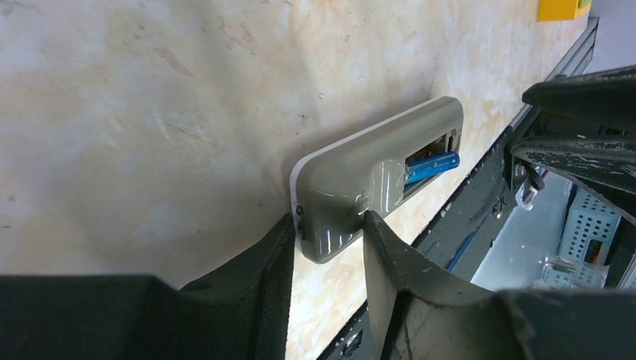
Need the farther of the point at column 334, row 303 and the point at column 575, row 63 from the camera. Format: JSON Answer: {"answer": "point at column 575, row 63"}
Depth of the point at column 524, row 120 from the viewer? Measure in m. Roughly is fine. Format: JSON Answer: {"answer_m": 0.37}
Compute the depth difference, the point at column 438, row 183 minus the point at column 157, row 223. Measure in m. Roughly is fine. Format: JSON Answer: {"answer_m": 0.14}
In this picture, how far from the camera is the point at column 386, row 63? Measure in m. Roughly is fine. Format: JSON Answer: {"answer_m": 0.18}
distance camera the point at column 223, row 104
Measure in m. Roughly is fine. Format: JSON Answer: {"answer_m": 0.12}
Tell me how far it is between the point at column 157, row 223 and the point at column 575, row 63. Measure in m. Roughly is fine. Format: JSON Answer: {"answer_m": 0.62}
